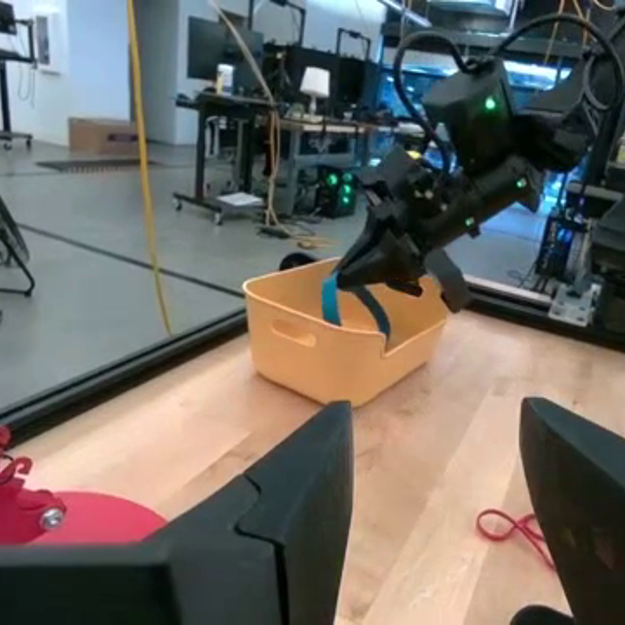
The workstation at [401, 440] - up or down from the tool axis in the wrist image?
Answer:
Down, in its own frame.
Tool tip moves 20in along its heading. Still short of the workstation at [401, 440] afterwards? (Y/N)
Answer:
N
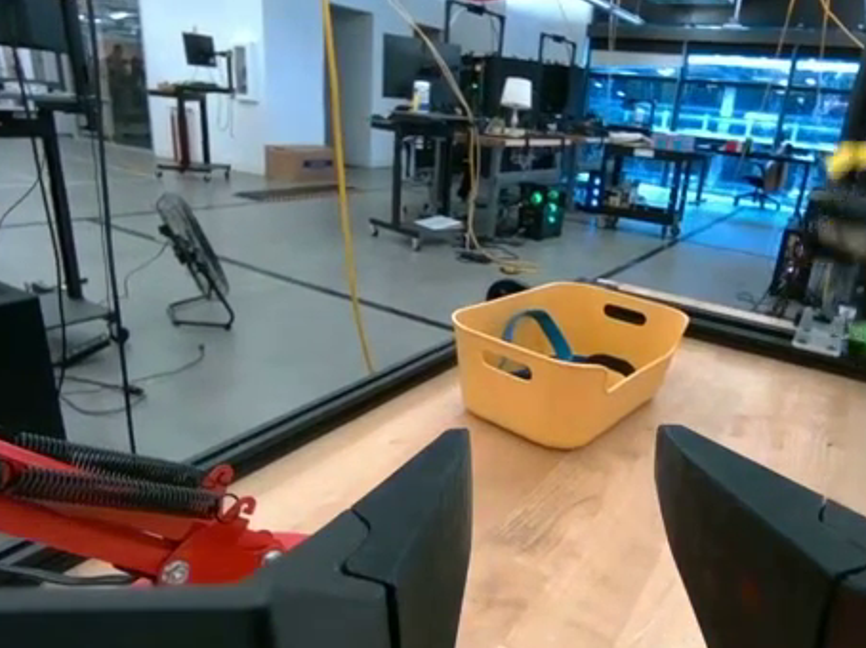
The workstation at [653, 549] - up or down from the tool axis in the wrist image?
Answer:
Down, in its own frame.
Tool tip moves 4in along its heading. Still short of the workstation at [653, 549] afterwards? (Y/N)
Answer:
Y
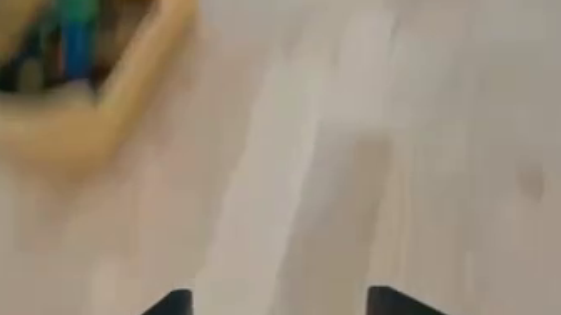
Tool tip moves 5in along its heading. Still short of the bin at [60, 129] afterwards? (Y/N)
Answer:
Y
